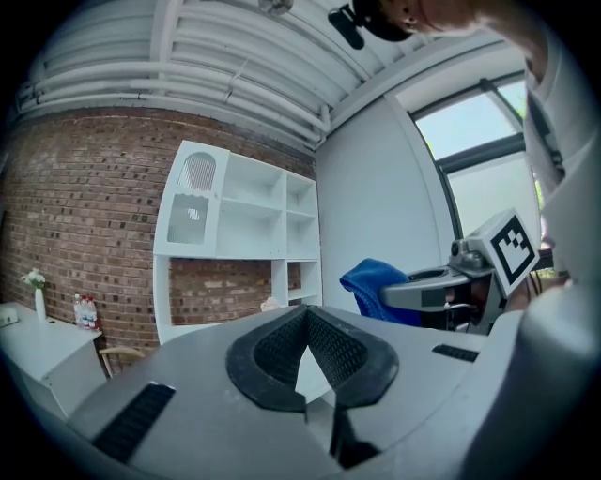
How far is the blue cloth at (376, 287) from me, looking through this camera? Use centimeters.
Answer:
15.7
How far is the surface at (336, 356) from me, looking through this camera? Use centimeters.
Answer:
6.9
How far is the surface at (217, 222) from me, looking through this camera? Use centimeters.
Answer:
63.9
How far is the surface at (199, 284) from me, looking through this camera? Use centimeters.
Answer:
78.4
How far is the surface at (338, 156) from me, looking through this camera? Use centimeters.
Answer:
137.7
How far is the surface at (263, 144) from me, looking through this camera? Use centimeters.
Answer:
124.1
